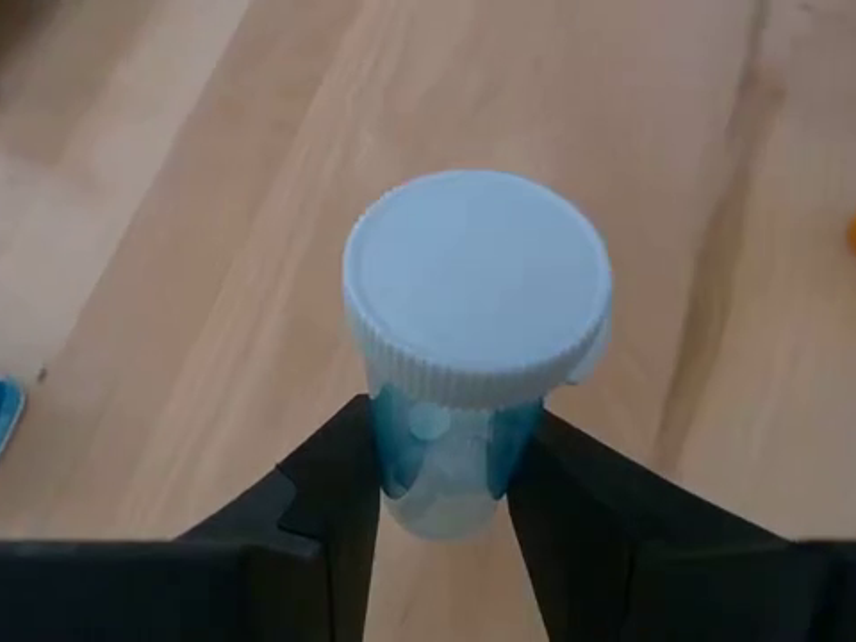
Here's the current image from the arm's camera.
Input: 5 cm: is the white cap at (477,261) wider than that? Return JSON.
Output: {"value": false}
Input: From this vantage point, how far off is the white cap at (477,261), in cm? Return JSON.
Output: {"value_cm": 5.5}
